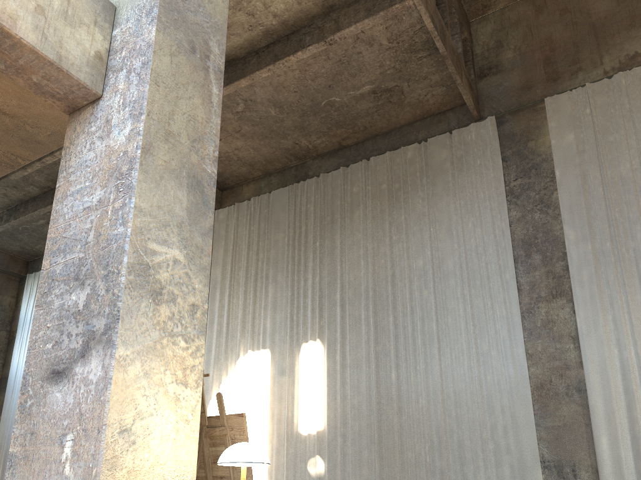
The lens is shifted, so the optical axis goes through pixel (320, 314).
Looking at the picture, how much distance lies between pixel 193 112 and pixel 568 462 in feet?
27.7

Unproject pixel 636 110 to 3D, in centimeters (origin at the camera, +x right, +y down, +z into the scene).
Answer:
(574, -371, 1000)

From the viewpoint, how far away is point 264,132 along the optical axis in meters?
13.1

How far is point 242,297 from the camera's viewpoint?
1375 centimetres

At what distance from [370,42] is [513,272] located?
204 inches

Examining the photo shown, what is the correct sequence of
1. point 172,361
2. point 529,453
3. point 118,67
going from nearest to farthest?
1. point 172,361
2. point 118,67
3. point 529,453

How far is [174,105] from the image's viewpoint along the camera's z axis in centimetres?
325

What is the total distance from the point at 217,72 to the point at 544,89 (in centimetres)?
972

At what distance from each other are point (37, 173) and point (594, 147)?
13.4 metres

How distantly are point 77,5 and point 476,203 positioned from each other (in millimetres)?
9143

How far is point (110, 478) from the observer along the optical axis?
96.4 inches

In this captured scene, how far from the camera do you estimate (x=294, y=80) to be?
37.7ft

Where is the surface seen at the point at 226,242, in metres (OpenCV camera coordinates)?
(-2.50, -1.91, 14.68)

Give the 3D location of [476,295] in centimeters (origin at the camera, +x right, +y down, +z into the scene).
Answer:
(302, -36, 1064)

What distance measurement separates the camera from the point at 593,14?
36.7 ft

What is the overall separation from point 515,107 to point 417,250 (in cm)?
362

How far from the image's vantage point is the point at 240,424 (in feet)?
11.1

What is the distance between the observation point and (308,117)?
1258cm

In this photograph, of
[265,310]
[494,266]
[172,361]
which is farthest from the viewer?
[265,310]

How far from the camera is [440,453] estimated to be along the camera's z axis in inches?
400

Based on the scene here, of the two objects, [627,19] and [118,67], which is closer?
[118,67]

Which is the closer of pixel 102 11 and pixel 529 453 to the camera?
pixel 102 11
